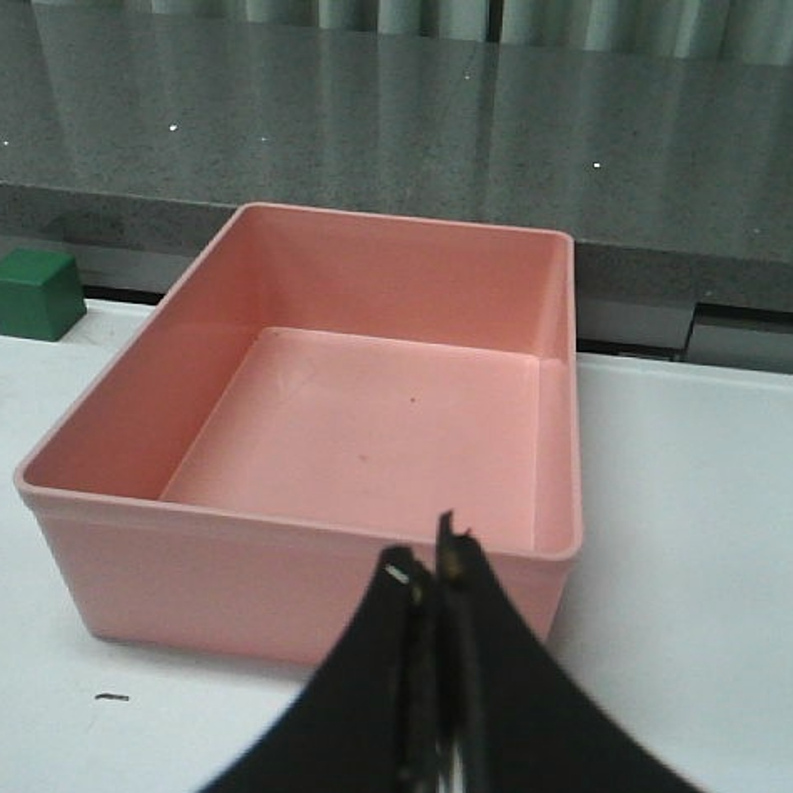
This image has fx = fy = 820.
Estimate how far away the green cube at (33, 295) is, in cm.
62.2
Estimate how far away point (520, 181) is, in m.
0.689
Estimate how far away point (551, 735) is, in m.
0.069
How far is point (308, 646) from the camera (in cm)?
38.0
